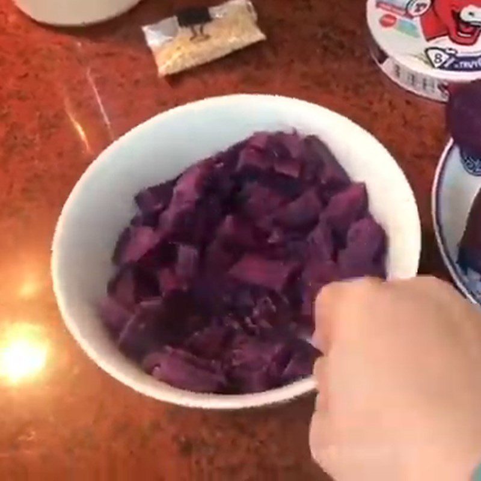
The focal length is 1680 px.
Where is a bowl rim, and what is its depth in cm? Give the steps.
Pixel: (183, 394)
Edges: (162, 400), (240, 93)
Apparent size = √((240 - 162)² + (400 - 93)²) = 317 px
Physical size ≈ 17.0 cm
Distance from the camera = focal length × physical size / apparent size = 1680 × 17.0 / 317 = 90.1 cm
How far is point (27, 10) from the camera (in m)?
1.121
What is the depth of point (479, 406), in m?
0.751
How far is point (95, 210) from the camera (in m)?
0.988
